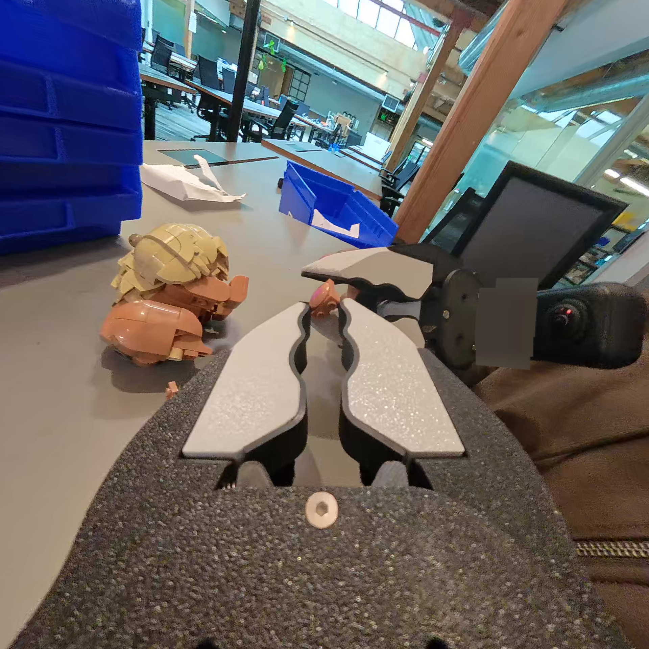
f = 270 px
The spot at x=638, y=386 is at a depth of 17.6 centimeters.
Between the spot at x=380, y=289 and the spot at x=588, y=59, the nearer to the camera turns out to be the spot at x=380, y=289.
Of the spot at x=583, y=528 and the spot at x=226, y=369, the one with the larger depth is the spot at x=583, y=528.
Comparing how far the spot at x=541, y=260 and the spot at x=633, y=593 are from the camera, the farther is the spot at x=541, y=260.
In the real scene, the spot at x=583, y=528 and the spot at x=380, y=289 are separated by 16.6 centimeters, point to point.
A string stretched from the spot at x=541, y=260 to the spot at x=588, y=59 would measure 397.3 centimeters.
